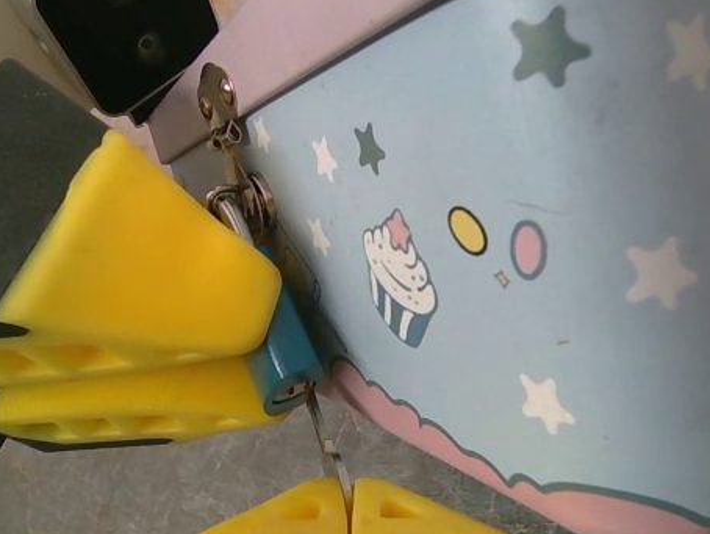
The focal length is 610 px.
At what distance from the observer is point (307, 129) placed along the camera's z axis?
93 mm

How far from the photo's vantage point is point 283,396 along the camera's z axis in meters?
0.107

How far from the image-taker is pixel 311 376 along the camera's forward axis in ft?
0.343

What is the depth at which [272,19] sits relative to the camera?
8.9 centimetres

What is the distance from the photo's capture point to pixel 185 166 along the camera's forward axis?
15.4 centimetres

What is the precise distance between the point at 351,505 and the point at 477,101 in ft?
0.175

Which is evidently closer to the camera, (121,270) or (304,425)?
(121,270)

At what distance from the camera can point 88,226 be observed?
0.091m

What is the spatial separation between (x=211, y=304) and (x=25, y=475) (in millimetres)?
433

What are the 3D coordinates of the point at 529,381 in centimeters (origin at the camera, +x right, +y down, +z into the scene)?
(1.9, 1.3, 6.7)

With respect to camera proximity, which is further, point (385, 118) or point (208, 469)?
point (208, 469)

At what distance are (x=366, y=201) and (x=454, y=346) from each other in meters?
0.023

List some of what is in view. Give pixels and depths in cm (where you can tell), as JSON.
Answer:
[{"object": "key", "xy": [332, 451]}, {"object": "tin", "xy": [582, 191], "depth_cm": 5.6}, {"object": "padlock", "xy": [297, 354], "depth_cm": 10.1}]

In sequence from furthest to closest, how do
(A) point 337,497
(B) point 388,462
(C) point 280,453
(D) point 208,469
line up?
(D) point 208,469
(C) point 280,453
(B) point 388,462
(A) point 337,497

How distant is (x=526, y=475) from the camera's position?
0.071 m

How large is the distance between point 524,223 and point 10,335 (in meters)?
0.073

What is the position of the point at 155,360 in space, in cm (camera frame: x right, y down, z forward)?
(-3.2, 1.5, 9.6)

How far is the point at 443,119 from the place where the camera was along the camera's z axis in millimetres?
66
